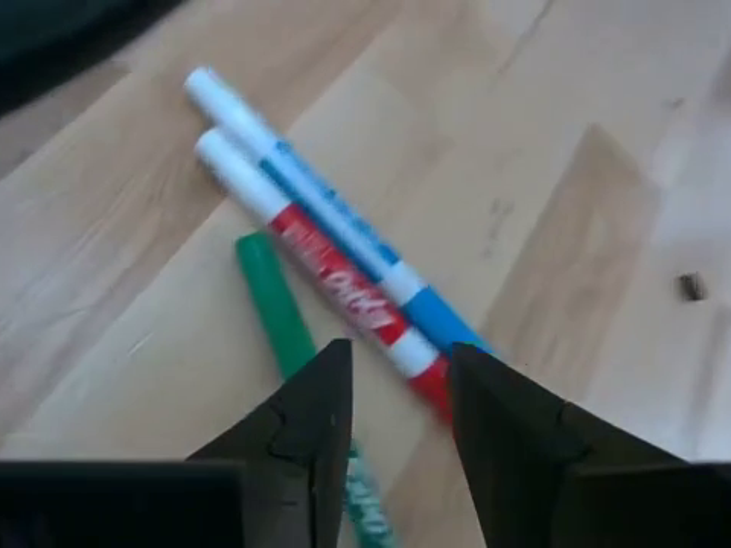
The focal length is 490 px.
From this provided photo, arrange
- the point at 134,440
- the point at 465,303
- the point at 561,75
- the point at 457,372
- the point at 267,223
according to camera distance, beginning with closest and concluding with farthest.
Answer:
the point at 457,372, the point at 134,440, the point at 267,223, the point at 465,303, the point at 561,75

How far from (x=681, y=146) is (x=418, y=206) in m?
0.144

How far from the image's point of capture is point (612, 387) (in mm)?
178

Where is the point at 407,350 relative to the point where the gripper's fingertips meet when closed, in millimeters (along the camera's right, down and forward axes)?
(4, 2, 33)

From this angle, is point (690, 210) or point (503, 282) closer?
point (503, 282)

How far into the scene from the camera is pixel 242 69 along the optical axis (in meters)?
0.152

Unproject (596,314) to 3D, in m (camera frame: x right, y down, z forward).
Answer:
(0.085, 0.015, 0.183)

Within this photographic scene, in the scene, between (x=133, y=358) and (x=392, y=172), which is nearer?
(x=133, y=358)

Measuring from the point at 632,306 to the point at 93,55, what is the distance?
0.201m

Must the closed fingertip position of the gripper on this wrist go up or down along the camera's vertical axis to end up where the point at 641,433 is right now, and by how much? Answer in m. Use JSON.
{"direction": "down", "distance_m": 0.037}

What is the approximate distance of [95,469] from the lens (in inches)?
1.36

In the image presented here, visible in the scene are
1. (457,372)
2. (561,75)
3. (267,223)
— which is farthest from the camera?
(561,75)

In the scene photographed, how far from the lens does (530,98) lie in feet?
0.641

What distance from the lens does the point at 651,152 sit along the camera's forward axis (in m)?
0.215

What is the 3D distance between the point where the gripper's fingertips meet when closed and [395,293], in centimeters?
3.8

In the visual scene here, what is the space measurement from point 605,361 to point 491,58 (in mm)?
122

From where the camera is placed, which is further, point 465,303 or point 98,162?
point 465,303

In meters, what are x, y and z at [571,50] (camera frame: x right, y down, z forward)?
(0.088, -0.095, 0.211)

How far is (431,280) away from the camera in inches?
6.29

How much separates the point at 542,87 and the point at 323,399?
0.174m

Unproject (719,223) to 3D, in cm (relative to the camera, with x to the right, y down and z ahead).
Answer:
(15.9, -2.3, 22.2)

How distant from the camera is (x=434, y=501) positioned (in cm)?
14.3

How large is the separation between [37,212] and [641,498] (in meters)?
0.137

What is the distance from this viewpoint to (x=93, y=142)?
0.429 ft

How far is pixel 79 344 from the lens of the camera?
119mm

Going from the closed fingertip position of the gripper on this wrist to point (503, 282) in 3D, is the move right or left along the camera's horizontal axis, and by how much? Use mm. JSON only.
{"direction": "right", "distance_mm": 39}

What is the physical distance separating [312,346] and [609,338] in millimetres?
115
